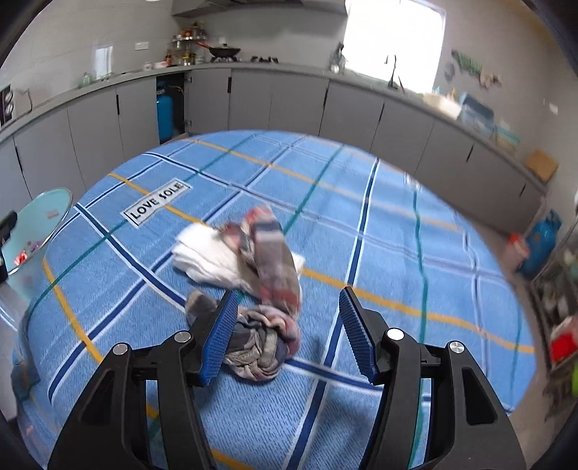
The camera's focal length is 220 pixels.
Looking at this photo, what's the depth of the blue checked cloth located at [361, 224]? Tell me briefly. Looks like 249 mm.
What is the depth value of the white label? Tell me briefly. Approximately 225 mm.
